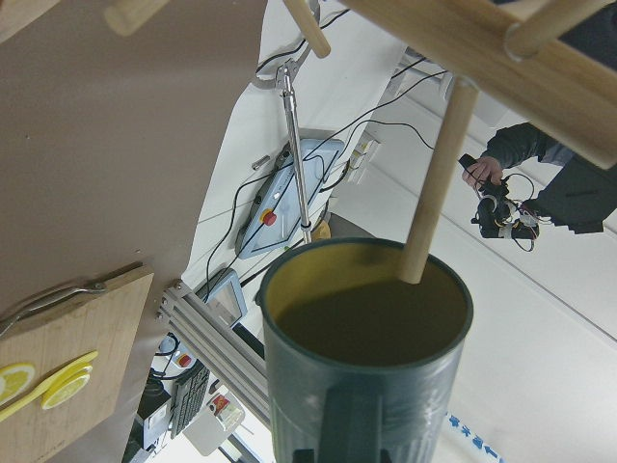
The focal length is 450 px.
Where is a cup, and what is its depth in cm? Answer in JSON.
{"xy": [364, 344], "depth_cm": 21.6}
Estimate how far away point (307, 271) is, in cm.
20.5
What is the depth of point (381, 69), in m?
1.004
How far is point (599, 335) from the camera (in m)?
2.183
